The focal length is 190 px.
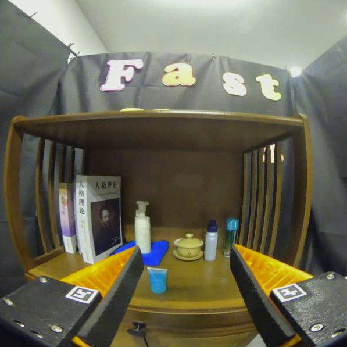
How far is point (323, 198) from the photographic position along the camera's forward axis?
83.2 centimetres

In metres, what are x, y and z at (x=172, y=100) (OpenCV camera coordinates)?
(-0.009, -0.537, 1.150)

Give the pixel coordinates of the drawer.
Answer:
(179, 346)

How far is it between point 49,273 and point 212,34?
10.104ft

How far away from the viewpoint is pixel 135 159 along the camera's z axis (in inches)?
23.90

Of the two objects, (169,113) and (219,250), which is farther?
(219,250)

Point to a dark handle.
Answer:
(138, 329)

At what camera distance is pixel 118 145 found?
52.9 cm

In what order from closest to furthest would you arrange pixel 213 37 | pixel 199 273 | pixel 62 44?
1. pixel 199 273
2. pixel 62 44
3. pixel 213 37

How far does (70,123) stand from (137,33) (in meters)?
2.858

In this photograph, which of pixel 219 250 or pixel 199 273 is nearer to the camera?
pixel 199 273

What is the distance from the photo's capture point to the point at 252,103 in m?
1.176

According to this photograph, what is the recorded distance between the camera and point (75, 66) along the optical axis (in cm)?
107.8

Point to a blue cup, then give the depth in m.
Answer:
[157,279], 0.317 m

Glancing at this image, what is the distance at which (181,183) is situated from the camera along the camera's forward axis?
0.598 m

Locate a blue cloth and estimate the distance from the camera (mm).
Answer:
(155, 253), 493 mm

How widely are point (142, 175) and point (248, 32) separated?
2710 mm

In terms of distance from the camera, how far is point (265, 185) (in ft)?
1.287

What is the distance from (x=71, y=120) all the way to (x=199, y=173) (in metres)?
0.419

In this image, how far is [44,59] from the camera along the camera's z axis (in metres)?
0.829

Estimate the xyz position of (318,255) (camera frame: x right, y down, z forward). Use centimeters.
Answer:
(85.7, 58.1, 78.7)
